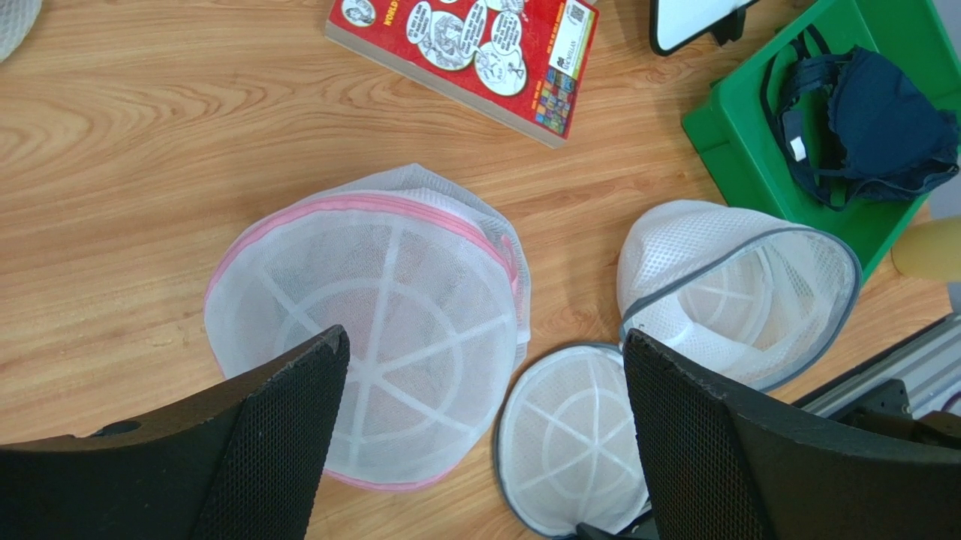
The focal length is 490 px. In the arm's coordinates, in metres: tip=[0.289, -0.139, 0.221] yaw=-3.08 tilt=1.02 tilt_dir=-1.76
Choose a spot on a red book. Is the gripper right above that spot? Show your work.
Red book: at (495, 51)
Spot straight below the gripper: (415, 331)
Offset right in the image: about 0.082 m
Offset up in the image: about 0.214 m
Image right, in the arm's axes = (cos(yaw), sin(yaw)) = (cos(-3.08), sin(-3.08)) = (-0.998, -0.062)
Image up, in the arm's axes = (-sin(yaw), cos(yaw)) = (0.062, -0.998)
Move = offset right * image right + offset up * image up = 0.082 * (-0.998, -0.062) + 0.214 * (0.062, -0.998) = (-0.069, -0.219) m
Target = tip + move = (0.289, -0.139) + (-0.069, -0.219) = (0.220, -0.358) m
Length of the move = sqrt((-0.069)^2 + (-0.219)^2) = 0.230 m
Lined up (within 0.02 m)? 0.230 >= 0.02, so no
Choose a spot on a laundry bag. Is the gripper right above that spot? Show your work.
Laundry bag: at (388, 257)
Spot straight below the gripper: (415, 331)
Offset right in the image: about -0.014 m
Offset up in the image: about 0.034 m
Image right, in the arm's axes = (cos(yaw), sin(yaw)) = (cos(-3.08), sin(-3.08)) = (-0.998, -0.062)
Image up, in the arm's axes = (-sin(yaw), cos(yaw)) = (0.062, -0.998)
Move = offset right * image right + offset up * image up = -0.014 * (-0.998, -0.062) + 0.034 * (0.062, -0.998) = (0.016, -0.033) m
Target = tip + move = (0.289, -0.139) + (0.016, -0.033) = (0.305, -0.172) m
Length of the move = sqrt(0.016^2 + (-0.033)^2) = 0.037 m
Lined up (within 0.02 m)? 0.037 >= 0.02, so no
